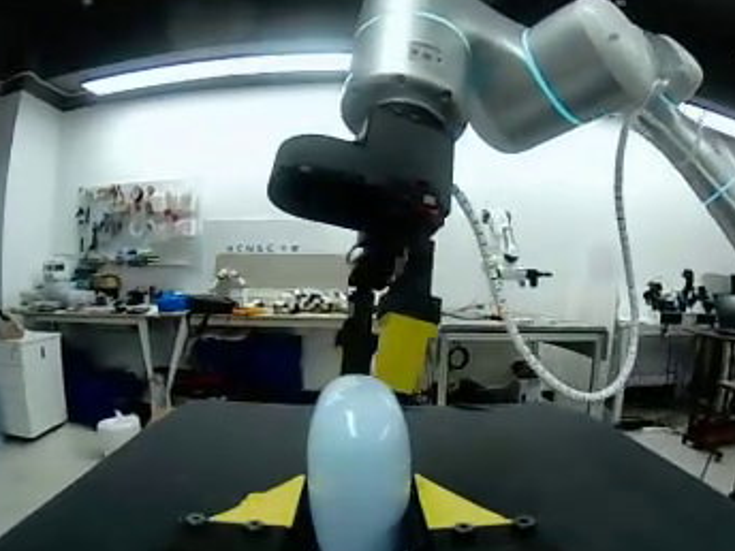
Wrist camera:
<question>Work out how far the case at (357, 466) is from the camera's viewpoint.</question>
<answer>0.09 m</answer>
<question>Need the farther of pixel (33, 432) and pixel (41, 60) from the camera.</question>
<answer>pixel (41, 60)</answer>
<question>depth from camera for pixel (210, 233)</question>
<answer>3.15 m</answer>
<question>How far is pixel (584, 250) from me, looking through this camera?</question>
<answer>3.09 m</answer>
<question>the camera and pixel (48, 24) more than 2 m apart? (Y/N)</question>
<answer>Y</answer>
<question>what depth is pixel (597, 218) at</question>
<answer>3.11 m</answer>
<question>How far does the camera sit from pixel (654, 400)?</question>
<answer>3.07 m</answer>
